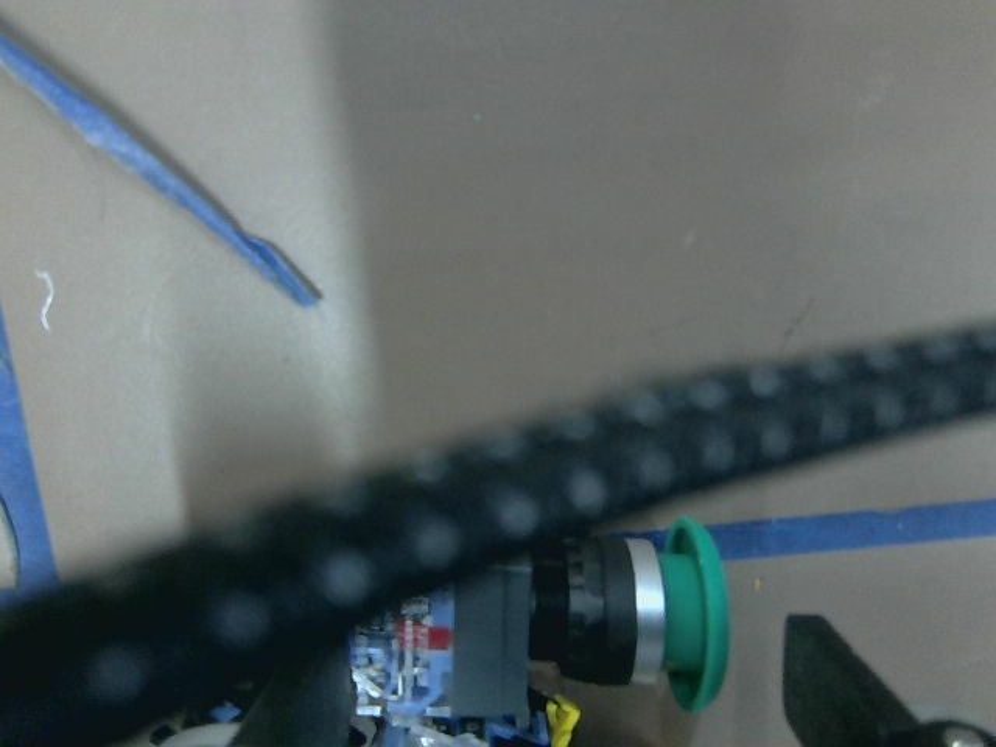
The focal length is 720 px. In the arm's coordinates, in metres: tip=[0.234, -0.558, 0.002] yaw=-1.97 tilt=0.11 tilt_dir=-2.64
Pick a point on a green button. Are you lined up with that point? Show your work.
Green button: pixel (685, 615)
Going straight down, the gripper lands at: (558, 635)
Offset right in the image ≈ 0.022 m
Offset up in the image ≈ 0.014 m
Image right, in the arm's axes = (cos(yaw), sin(yaw)) = (cos(-1.97), sin(-1.97)) = (-0.389, -0.921)
Image up, in the arm's axes = (-sin(yaw), cos(yaw)) = (0.921, -0.389)
Move = offset right × image right + offset up × image up = 0.022 × (-0.389, -0.921) + 0.014 × (0.921, -0.389) = (0.004, -0.026) m
Target = tip + move = (0.234, -0.558) + (0.004, -0.026) = (0.238, -0.584) m
Distance to move = √(0.004² + (-0.026)²) = 0.026 m
Lined up (within 0.02 m)? 0.026 ≥ 0.02, so no
